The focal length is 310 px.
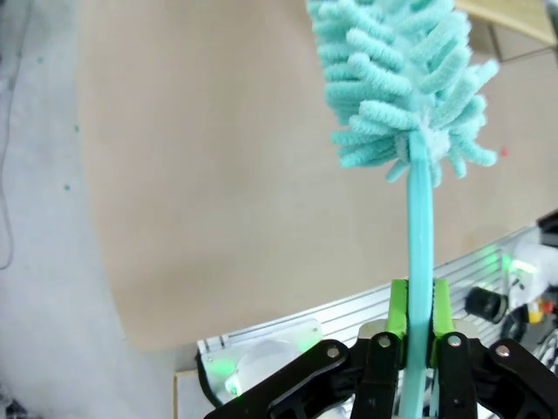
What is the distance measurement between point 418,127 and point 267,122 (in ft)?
1.046

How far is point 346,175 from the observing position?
0.475m

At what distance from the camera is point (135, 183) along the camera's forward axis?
345 mm

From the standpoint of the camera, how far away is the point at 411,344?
0.118 meters

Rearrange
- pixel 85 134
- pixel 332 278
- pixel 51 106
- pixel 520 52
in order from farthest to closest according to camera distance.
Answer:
pixel 51 106 > pixel 520 52 > pixel 332 278 > pixel 85 134

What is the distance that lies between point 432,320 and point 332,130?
15.35 inches

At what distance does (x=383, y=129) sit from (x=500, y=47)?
0.831m

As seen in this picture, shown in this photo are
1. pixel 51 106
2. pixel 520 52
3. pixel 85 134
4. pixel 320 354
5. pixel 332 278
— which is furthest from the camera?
pixel 51 106

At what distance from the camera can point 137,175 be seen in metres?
0.345

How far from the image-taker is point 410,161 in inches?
5.07

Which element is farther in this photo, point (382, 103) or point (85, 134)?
point (85, 134)

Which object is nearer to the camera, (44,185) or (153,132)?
(153,132)

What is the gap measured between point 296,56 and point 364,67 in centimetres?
36.7

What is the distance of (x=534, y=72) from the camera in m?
0.645

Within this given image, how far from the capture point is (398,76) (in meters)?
0.119

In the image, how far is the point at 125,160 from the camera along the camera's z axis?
1.105 feet

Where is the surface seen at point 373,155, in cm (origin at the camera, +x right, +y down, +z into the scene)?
(4.3, -3.4, 14.5)

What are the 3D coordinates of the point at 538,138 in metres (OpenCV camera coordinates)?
(0.726, -0.251, 0.672)

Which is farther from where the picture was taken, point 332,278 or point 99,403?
point 99,403

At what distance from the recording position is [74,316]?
1.125m

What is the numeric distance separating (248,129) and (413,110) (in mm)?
311

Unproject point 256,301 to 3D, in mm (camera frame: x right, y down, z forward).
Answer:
(-39, 104, 422)

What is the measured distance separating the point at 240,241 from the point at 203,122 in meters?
0.161
